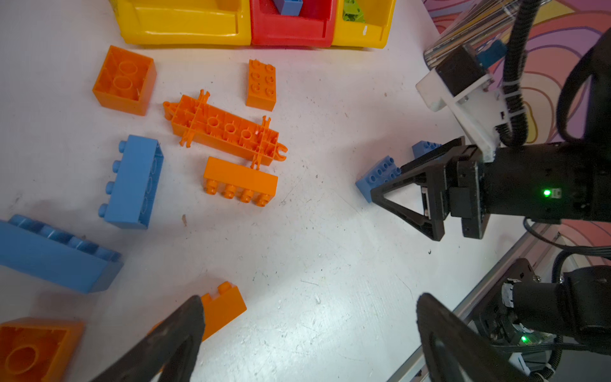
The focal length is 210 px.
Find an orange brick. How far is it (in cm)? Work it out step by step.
Position in the image: (128, 74)
Opposite edges: (116, 110), (134, 53)
Size in the image = √((134 − 116)² + (110 − 53)²) = 60 px
Real size ≈ 5.2 cm
Distance from the camera = focal length × real size / size in the image = 210 × 5.2 / 60 = 18.2 cm
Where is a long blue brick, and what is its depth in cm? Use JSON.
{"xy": [385, 171], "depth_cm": 28.9}
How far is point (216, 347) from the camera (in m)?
0.176
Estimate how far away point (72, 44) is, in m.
0.196
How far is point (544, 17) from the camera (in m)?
0.446
